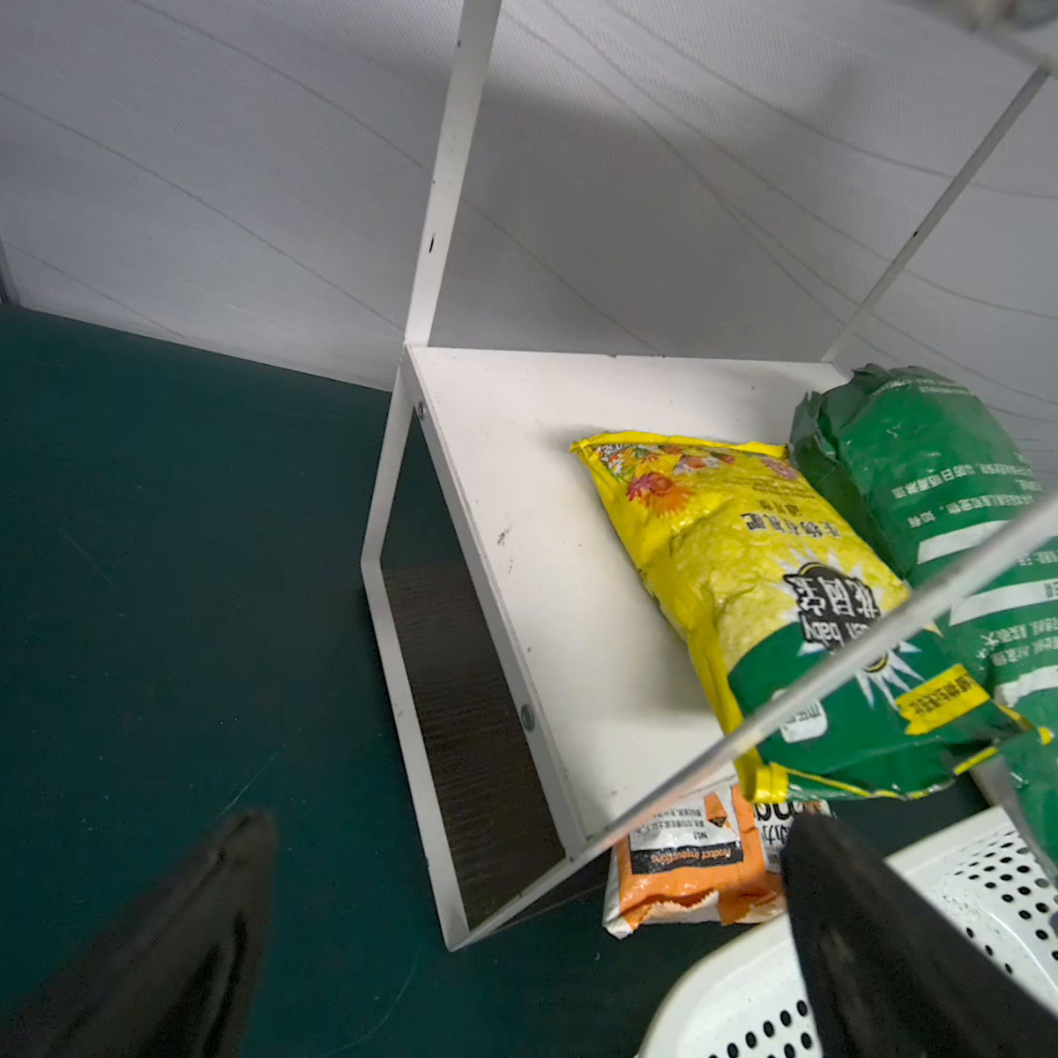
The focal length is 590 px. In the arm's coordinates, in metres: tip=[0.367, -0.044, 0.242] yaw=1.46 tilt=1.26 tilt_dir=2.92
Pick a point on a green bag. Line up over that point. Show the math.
Green bag: pixel (905, 453)
Where the gripper would land: (360, 1020)
Error right in the picture ~ 0.159 m
Error up in the picture ~ 0.150 m
Picture right, in the arm's axes = (cos(yaw), sin(yaw)) = (cos(1.46), sin(1.46)) = (0.111, 0.994)
Picture up, in the arm's axes = (-sin(yaw), cos(yaw)) = (-0.994, 0.111)
Move = error right * picture right + error up * picture up = 0.159 * (0.111, 0.994) + 0.150 * (-0.994, 0.111) = (-0.131, 0.175) m
Target = tip + move = (0.367, -0.044) + (-0.131, 0.175) = (0.236, 0.131) m
Distance to move = sqrt((-0.131)**2 + 0.175**2) = 0.219 m
Lined up before the move (within 0.02 m)? 0.219 >= 0.02, so no
